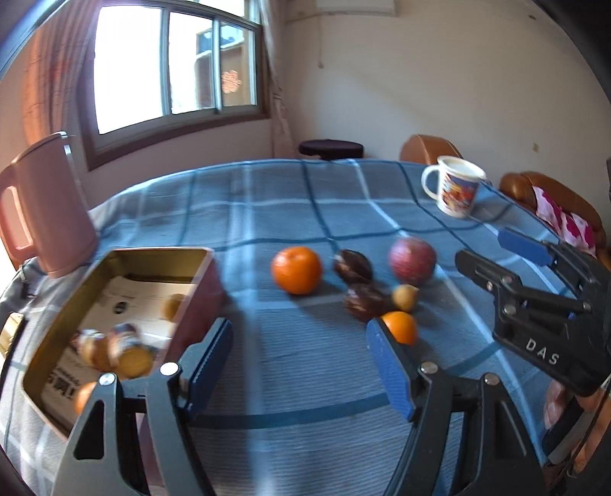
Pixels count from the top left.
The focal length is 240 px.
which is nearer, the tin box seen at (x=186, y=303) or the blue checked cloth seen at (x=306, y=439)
the blue checked cloth

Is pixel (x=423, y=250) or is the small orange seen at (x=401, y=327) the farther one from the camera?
pixel (x=423, y=250)

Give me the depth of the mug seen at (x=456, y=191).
0.332 m

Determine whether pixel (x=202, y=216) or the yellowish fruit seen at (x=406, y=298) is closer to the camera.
the yellowish fruit seen at (x=406, y=298)

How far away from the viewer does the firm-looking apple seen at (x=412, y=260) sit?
0.200 m

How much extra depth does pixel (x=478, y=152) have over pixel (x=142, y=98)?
0.817 m

